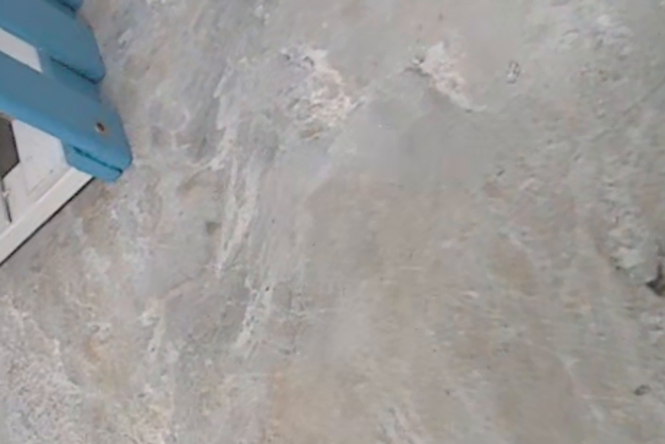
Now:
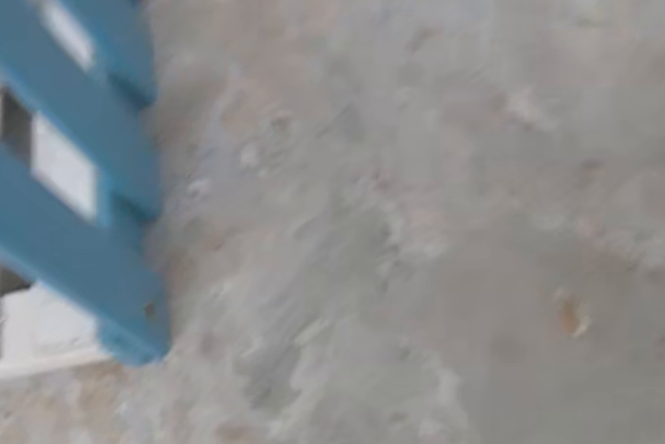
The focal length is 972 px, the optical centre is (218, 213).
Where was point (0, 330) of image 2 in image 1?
[7, 198]
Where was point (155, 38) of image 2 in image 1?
out of view
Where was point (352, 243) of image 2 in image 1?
[235, 8]
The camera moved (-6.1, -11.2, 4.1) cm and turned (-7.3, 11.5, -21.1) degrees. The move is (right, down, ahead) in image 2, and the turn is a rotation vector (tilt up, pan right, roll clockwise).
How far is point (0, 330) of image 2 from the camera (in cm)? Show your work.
Match in image 1: (7, 198)
Lens distortion: small, but non-square pixels can throw off triangulation
Estimated depth ≈ 26.7 cm
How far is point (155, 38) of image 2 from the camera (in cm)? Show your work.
Match in image 1: out of view, so can't triangulate
Estimated depth ≈ 30.3 cm
